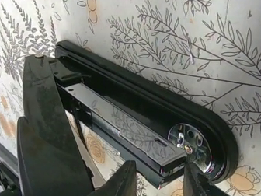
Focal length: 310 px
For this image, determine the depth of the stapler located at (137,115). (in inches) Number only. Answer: 7.0
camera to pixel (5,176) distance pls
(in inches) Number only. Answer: 21.4
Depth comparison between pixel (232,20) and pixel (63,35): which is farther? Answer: pixel (63,35)
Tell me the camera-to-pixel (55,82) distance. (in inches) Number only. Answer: 7.7
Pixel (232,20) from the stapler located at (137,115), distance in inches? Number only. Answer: 3.1
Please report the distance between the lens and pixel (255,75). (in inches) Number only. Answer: 4.8
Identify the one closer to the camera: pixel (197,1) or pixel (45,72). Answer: pixel (197,1)
